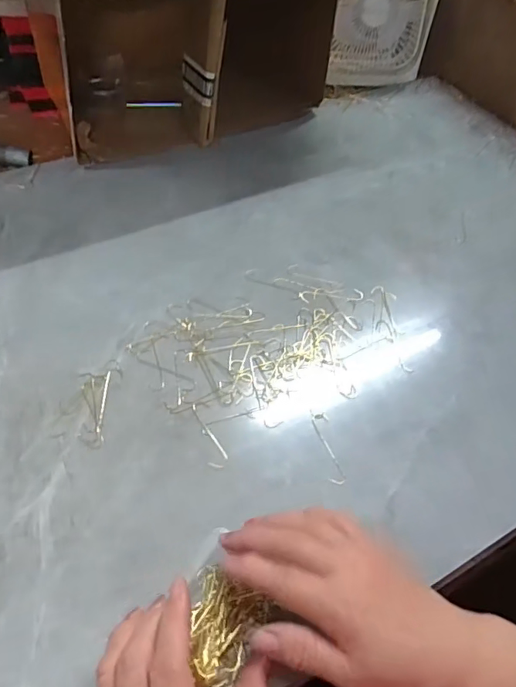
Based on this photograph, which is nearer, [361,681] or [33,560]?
[361,681]

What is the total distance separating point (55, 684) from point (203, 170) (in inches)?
21.47

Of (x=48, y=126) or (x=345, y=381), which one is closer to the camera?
(x=345, y=381)

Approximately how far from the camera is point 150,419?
42.1cm

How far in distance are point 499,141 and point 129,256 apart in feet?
1.940

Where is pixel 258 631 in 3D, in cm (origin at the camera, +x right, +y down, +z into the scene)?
(0.0, 16.4, 29.1)

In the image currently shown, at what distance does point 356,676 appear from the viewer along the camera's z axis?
0.908 ft

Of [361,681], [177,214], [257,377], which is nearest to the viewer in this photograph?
[361,681]

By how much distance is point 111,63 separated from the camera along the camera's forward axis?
74.3cm

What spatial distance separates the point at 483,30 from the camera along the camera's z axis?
0.799 metres

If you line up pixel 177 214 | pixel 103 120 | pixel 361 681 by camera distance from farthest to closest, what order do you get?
pixel 103 120 > pixel 177 214 > pixel 361 681

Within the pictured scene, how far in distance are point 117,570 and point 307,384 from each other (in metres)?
0.212

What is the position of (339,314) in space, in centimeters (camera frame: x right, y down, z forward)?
(8.1, -2.9, 50.9)

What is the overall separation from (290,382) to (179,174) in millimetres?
333

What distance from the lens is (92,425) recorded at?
1.353 ft

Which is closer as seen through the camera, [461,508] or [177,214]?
[461,508]

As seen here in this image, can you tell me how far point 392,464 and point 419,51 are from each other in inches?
29.11

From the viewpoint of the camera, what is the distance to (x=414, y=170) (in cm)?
69.4

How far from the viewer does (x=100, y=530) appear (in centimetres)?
36.3

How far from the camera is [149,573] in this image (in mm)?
347

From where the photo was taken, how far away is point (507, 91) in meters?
0.803

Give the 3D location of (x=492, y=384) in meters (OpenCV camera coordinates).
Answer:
(0.218, 0.038, 0.475)

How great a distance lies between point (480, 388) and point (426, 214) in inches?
10.31
